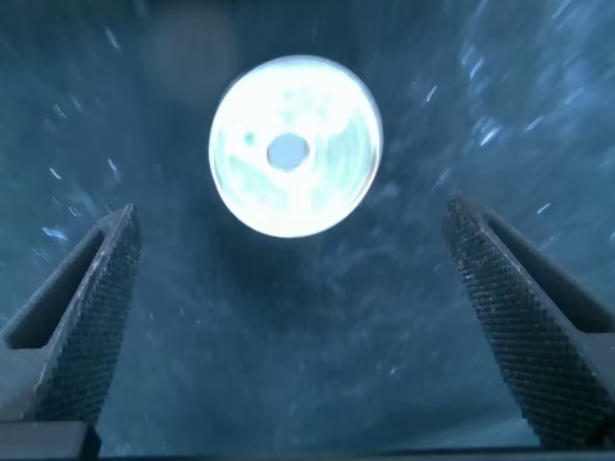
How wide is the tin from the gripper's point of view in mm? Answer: 66
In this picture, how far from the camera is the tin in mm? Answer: 157
